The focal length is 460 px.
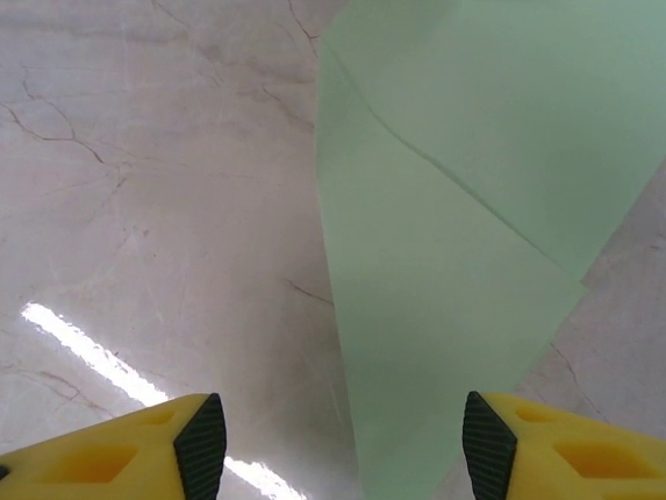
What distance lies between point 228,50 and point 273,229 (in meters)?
0.06

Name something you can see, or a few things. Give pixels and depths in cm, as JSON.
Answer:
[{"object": "paper", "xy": [459, 195], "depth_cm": 13.7}]

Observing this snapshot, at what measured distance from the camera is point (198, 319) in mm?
139

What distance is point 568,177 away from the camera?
138mm

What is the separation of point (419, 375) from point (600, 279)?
6.4 cm

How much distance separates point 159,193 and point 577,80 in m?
0.13

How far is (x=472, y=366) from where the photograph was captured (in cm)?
13.8

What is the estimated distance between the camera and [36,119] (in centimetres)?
14.2

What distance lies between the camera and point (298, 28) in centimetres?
14.5

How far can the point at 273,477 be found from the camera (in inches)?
5.35

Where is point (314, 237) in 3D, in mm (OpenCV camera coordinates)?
(-6, -4, 141)

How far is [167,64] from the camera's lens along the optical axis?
0.471 feet

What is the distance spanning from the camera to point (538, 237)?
139 millimetres

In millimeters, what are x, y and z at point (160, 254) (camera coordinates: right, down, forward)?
(-53, 1, 140)

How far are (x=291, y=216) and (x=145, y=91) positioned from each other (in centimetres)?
6.1
